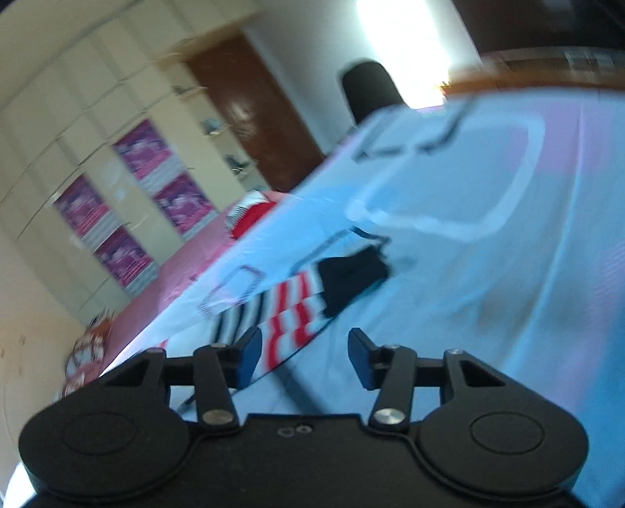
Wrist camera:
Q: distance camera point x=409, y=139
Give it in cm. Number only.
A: 46.7
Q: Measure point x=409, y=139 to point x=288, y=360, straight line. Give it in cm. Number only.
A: 43.1
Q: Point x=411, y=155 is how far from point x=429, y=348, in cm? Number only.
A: 34.2
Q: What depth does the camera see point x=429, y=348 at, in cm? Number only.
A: 18.6
